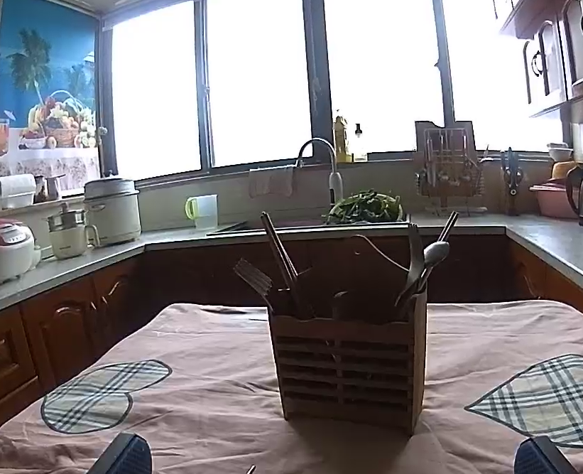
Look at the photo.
Question: Estimate how far from the lens the spot at pixel 382,113 is.
A) 2.22 m
B) 1.19 m
C) 4.14 m
D) 0.64 m
Answer: A

Question: in the picture how much farther away the spot at pixel 124,140 is than the spot at pixel 403,140
A) 0.42 m
B) 0.28 m
Answer: A

Question: How far away from the viewer does the spot at pixel 219,110 sit?
A) 1.27 m
B) 0.66 m
C) 2.46 m
Answer: C

